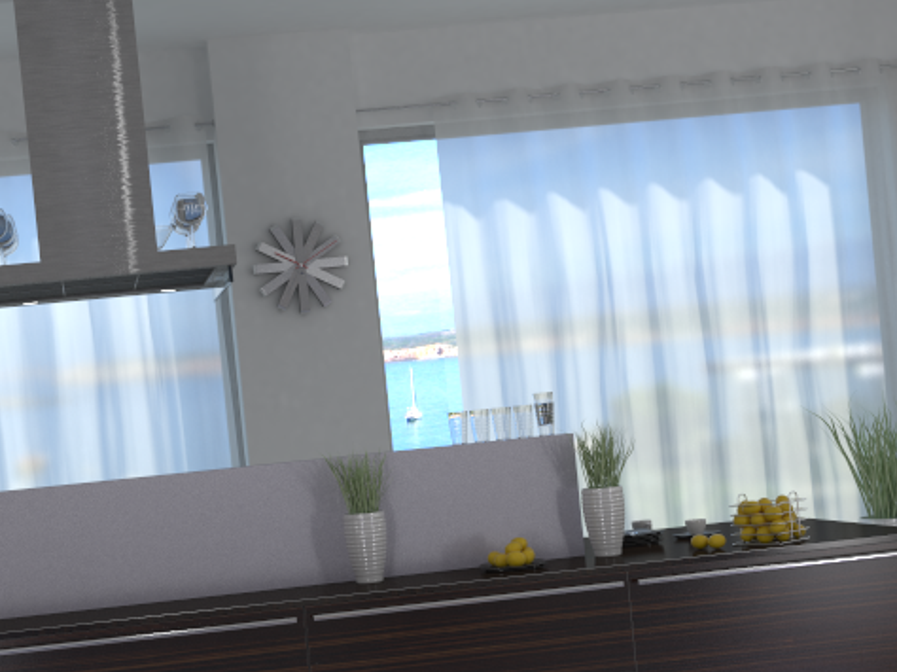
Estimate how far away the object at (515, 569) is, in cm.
586.2
